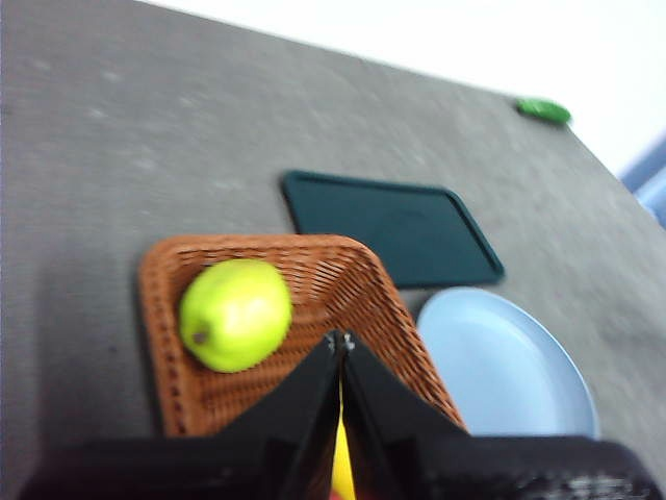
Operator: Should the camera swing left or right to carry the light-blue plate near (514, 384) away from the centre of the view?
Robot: Left
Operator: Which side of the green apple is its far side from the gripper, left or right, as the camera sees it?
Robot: Left
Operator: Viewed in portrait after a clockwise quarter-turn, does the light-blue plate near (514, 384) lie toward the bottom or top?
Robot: Bottom
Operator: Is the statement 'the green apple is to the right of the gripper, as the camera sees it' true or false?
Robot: False
